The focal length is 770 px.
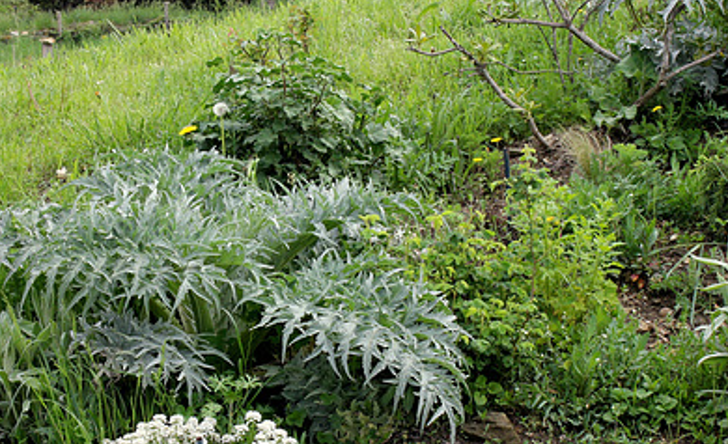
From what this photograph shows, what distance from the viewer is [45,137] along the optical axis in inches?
202

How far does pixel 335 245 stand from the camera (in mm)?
3229

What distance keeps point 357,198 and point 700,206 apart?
6.09 feet

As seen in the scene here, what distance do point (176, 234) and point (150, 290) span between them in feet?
1.02

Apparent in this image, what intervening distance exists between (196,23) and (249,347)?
6.63 metres

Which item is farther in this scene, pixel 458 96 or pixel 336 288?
pixel 458 96

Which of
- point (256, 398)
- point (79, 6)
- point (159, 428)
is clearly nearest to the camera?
point (159, 428)

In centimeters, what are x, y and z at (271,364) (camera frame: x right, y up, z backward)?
(-38, -58, -307)

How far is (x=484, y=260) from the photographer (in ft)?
10.9

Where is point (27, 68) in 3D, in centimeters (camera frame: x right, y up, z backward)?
(-310, 141, -707)

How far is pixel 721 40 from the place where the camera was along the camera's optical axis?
4.45 meters

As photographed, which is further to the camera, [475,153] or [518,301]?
[475,153]

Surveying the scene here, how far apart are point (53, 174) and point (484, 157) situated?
8.56 feet

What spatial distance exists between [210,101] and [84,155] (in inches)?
34.8

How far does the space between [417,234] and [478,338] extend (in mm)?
582

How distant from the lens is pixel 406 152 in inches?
173

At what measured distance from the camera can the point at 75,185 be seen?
363cm

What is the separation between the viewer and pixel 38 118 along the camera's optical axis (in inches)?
214

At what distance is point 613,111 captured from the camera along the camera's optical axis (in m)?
4.76

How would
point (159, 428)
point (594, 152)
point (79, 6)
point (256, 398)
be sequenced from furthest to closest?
point (79, 6) > point (594, 152) > point (256, 398) > point (159, 428)

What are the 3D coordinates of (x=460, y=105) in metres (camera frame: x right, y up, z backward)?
(0.61, 0.74, -4.97)

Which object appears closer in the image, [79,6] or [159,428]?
[159,428]

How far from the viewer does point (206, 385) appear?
2756 mm
